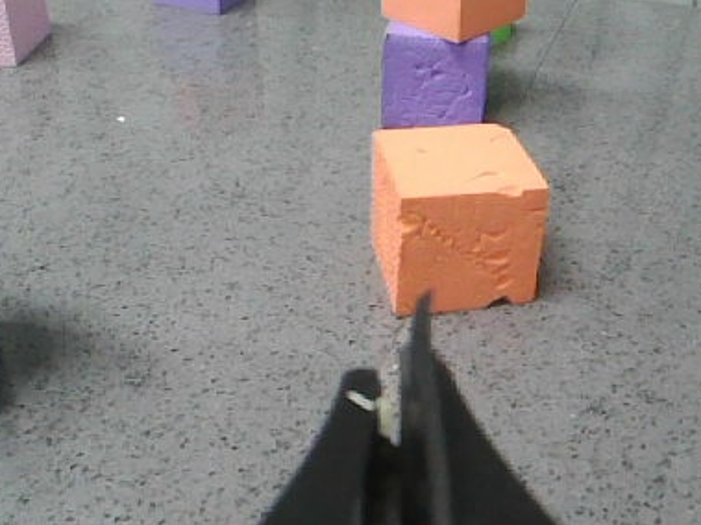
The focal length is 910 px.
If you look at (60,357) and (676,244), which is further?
(676,244)

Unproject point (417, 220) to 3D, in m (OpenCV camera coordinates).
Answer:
(0.027, -0.017, 0.363)

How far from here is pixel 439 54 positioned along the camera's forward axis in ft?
1.632

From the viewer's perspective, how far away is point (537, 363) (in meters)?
0.368

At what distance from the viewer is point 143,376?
362mm

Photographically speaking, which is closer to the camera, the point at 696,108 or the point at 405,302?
the point at 405,302

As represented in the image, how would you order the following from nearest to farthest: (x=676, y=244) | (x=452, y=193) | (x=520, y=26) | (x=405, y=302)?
(x=452, y=193), (x=405, y=302), (x=676, y=244), (x=520, y=26)

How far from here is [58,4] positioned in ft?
2.296

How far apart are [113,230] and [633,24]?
43.5cm

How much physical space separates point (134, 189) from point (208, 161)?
0.148ft

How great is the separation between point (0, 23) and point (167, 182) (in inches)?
7.79

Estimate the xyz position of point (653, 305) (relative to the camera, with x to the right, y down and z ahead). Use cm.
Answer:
(13.2, 1.9, 39.8)

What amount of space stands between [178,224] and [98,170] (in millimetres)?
72

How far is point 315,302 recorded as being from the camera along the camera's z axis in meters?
0.398

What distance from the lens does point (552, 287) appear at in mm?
407

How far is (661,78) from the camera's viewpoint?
0.597 metres

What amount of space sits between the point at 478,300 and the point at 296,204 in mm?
119

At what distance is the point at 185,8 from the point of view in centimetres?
69.4

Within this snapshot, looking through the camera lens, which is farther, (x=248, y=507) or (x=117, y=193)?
(x=117, y=193)

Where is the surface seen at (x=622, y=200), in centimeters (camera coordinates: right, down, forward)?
(14.2, -3.2, 47.0)

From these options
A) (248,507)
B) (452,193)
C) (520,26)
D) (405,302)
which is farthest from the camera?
(520,26)

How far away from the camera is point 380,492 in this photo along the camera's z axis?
0.086 metres

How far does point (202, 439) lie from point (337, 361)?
6.2 cm
